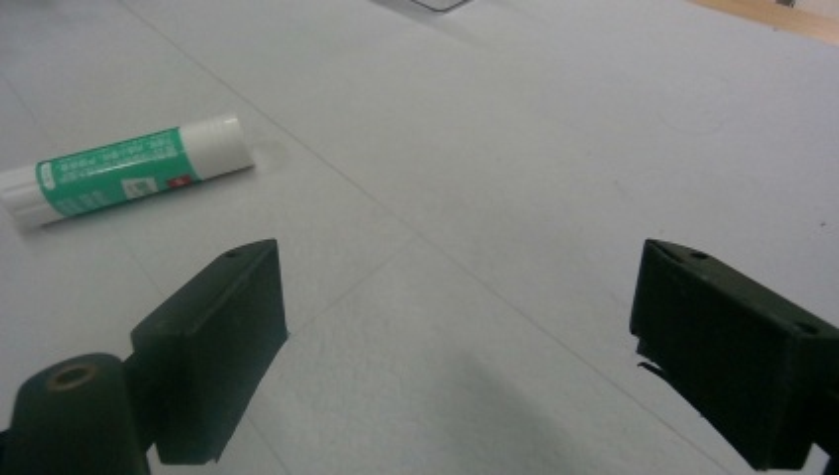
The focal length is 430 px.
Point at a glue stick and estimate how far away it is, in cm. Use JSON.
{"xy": [129, 169], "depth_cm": 18.2}
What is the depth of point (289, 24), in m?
0.302
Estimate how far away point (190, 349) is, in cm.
6.1
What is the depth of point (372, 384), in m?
0.146
